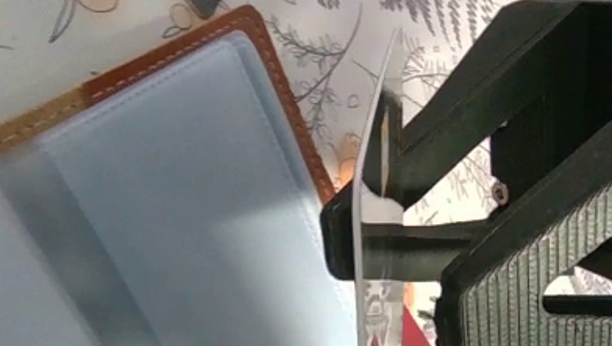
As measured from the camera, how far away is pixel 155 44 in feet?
0.484

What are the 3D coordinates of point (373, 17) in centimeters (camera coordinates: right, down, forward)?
(2.3, -5.1, 22.6)

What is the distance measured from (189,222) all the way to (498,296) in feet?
0.214

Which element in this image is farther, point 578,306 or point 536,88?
point 536,88

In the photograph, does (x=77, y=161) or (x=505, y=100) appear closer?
(x=77, y=161)

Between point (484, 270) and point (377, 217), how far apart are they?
0.034 meters

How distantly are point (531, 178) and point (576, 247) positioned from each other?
0.207 feet

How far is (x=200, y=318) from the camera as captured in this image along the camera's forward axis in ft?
0.436

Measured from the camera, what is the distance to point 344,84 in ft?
0.673

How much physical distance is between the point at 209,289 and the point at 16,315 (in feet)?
0.144

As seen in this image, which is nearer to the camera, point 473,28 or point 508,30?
point 508,30

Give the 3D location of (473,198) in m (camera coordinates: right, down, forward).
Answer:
(0.069, 0.011, 0.271)

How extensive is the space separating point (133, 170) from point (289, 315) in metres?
0.053

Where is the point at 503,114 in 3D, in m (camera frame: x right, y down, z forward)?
(0.041, -0.012, 0.139)

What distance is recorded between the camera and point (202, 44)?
0.156m

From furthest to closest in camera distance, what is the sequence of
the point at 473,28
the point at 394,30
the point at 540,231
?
the point at 473,28 > the point at 394,30 > the point at 540,231

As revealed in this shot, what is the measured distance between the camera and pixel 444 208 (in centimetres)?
24.8

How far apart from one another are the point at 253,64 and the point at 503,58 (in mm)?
55

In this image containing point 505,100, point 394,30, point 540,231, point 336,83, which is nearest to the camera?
point 540,231

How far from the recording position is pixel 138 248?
124 millimetres

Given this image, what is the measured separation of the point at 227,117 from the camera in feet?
0.488

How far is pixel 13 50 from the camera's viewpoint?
12.1 cm

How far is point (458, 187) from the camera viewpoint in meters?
0.259
